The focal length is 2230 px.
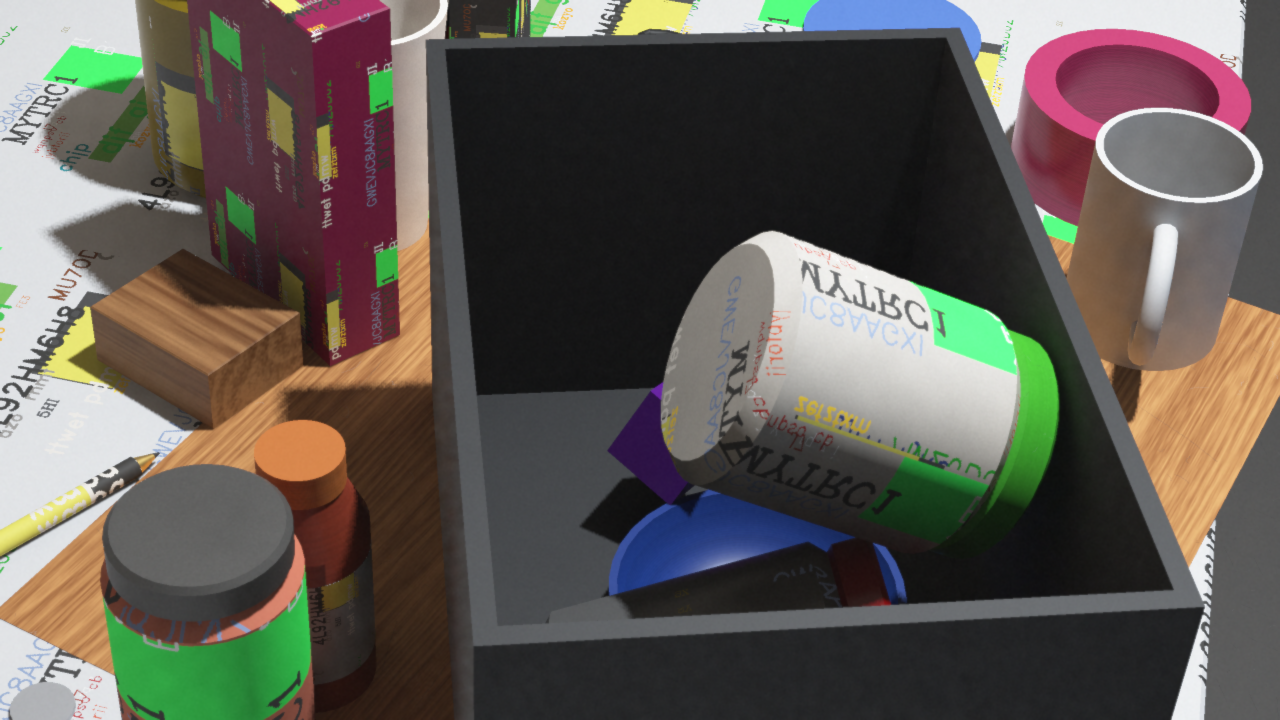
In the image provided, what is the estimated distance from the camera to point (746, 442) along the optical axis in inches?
26.05

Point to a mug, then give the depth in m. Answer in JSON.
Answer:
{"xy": [1160, 243], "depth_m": 0.895}

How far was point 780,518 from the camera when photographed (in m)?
0.845

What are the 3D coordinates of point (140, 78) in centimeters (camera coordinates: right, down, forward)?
(-24.5, -13.8, 109.4)

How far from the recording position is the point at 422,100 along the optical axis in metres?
0.946

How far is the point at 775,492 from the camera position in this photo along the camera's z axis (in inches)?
26.73

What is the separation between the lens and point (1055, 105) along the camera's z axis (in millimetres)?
1024

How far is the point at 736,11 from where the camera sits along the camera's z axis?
3.832 feet

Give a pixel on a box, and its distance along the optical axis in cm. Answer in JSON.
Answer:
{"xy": [303, 159], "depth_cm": 87.5}

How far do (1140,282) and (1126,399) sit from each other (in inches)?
1.99

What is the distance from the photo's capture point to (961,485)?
2.238 feet

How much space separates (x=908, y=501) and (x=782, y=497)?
0.039 m

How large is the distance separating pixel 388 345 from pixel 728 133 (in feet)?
0.617

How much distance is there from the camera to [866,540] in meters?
0.712

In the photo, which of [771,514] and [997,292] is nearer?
[997,292]

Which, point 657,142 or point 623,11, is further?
point 623,11

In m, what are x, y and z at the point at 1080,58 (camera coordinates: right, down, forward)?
(0.210, -0.144, 1.066)

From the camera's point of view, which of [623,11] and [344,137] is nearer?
[344,137]
